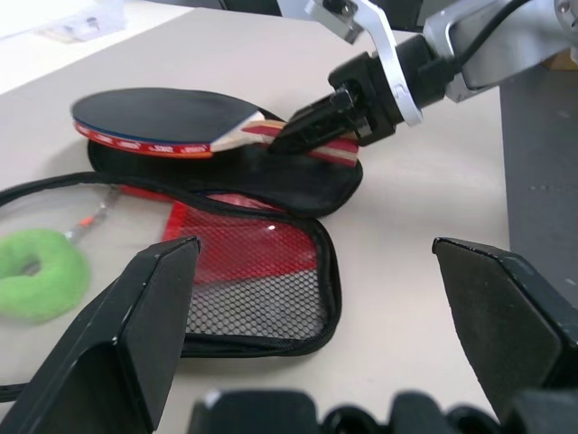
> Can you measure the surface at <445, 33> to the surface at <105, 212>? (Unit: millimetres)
285 millimetres.
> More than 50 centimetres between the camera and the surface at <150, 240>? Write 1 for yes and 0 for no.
0
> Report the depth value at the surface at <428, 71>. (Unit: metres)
0.245 metres.
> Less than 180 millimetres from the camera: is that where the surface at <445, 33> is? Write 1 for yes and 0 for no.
0
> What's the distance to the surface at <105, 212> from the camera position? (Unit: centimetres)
28.6 centimetres.
